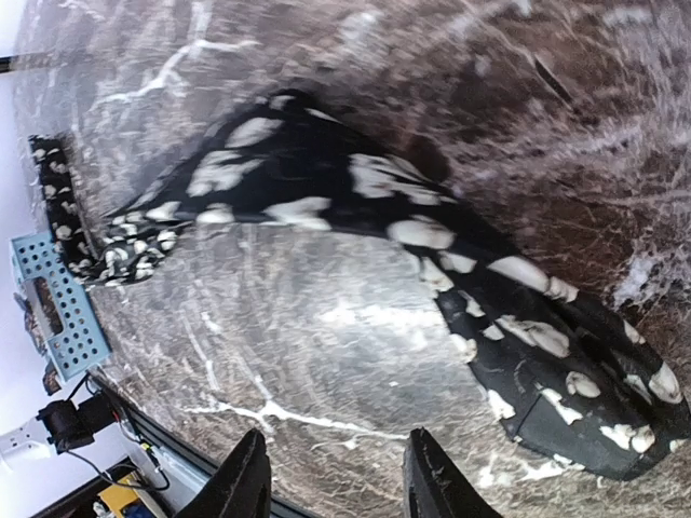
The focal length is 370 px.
Operator: How big is the depth gap between the surface at (213, 308) and the surface at (552, 158)? Give it in m. A rough figure will do.
Robot: 0.13 m
Operator: From where this photo was taken, how far away is the surface at (623, 287)? Give it in m. A rough figure will do.
Robot: 0.09 m
Operator: Give the depth of the surface at (156, 75) relative to the camera. Give it in m. A rough figure will do.
Robot: 0.19 m
Operator: What is the depth value of the surface at (257, 487)? Give it in m. A rough figure will do.
Robot: 0.08 m
Operator: How far is the surface at (332, 466) from me, looking through this camera? Give it in m. A rough figure will do.
Robot: 0.21 m
Operator: How much distance separates the camera from the surface at (620, 191)? Give it in m. A rough figure will do.
Robot: 0.08 m
